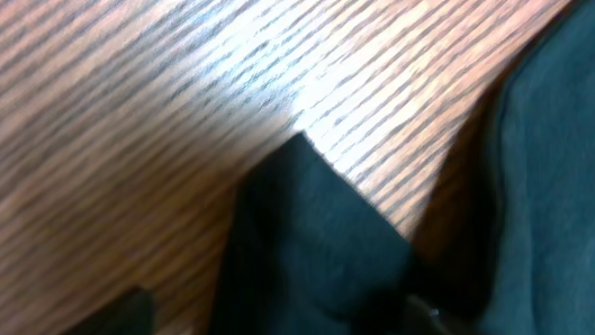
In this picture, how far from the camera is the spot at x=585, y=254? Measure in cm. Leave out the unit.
12.3
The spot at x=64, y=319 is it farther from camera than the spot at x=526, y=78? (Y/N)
N
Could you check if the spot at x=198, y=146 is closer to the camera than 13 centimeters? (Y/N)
Y
